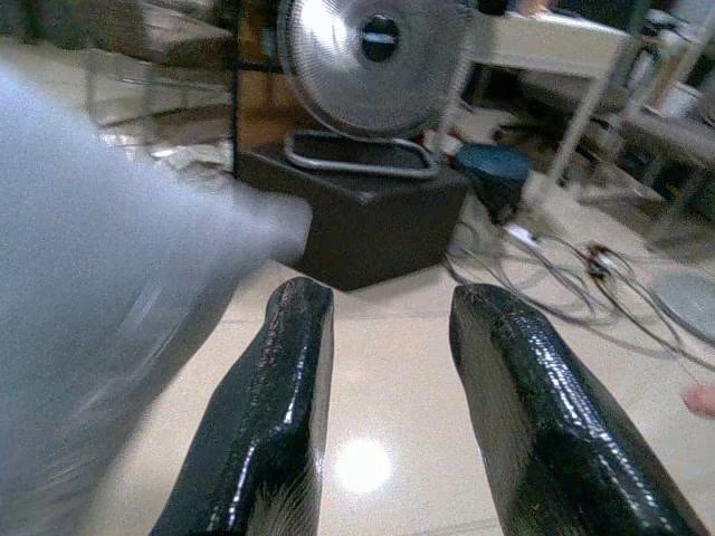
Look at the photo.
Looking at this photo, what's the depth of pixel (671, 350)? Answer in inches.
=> Approximately 46.9 in.
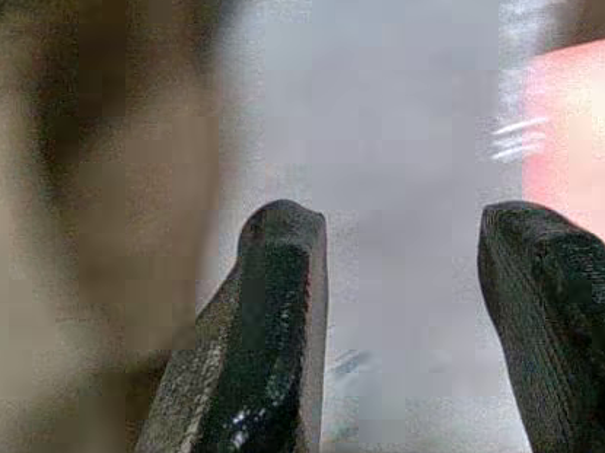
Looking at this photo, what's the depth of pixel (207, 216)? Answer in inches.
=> Approximately 18.0 in.
